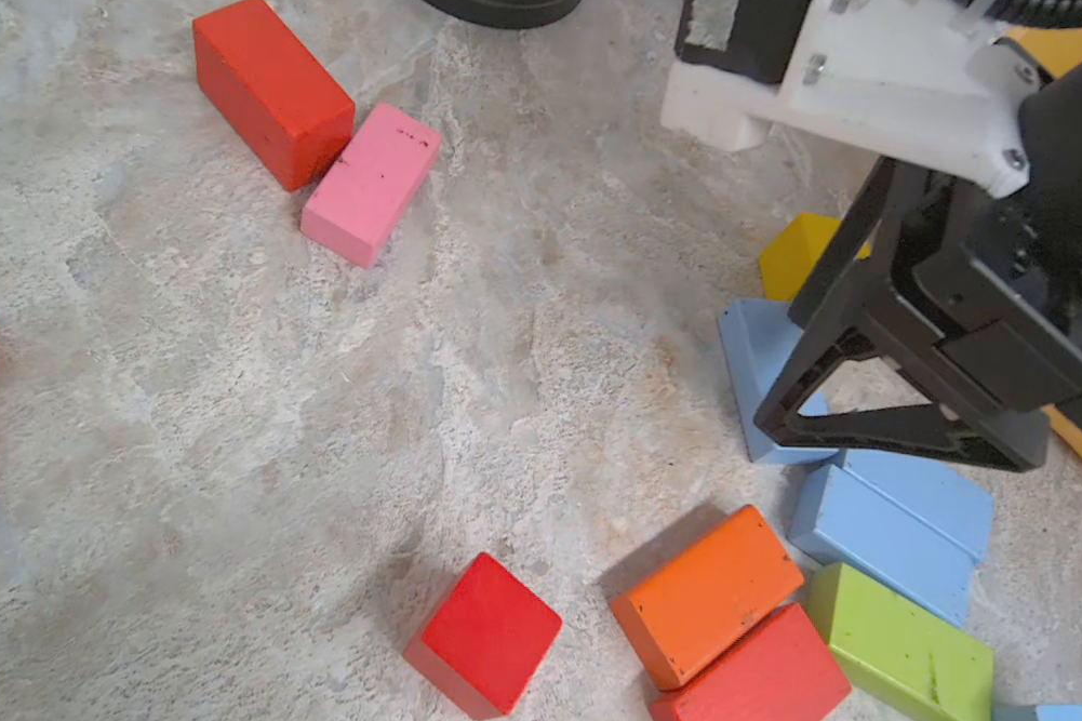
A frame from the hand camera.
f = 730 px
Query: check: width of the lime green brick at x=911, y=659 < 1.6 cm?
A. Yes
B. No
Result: B
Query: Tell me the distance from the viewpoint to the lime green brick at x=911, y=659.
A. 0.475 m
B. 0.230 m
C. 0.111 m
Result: B
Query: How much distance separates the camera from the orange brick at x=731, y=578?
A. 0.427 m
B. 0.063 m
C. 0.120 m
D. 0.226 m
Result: D
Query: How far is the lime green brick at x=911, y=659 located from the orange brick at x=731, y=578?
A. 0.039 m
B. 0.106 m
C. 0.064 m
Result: C
